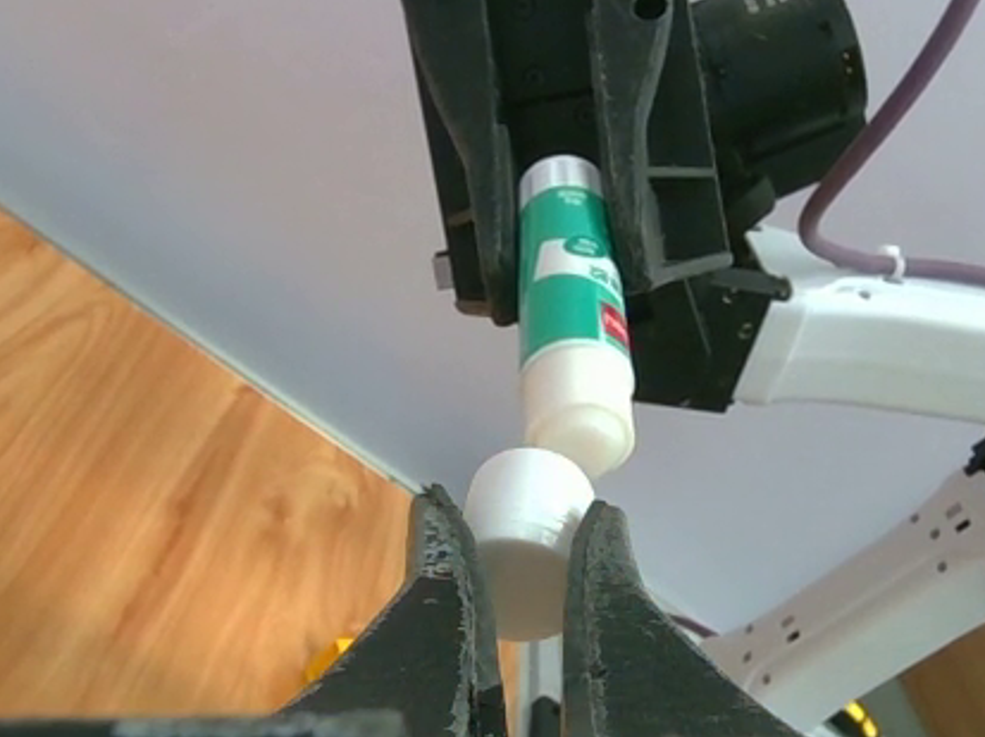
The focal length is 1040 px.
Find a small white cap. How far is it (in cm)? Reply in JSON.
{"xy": [533, 490], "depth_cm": 14.0}
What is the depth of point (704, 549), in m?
0.927
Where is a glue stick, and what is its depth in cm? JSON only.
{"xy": [575, 311], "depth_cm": 17.4}
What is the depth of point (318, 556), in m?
0.658
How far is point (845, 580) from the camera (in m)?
0.562
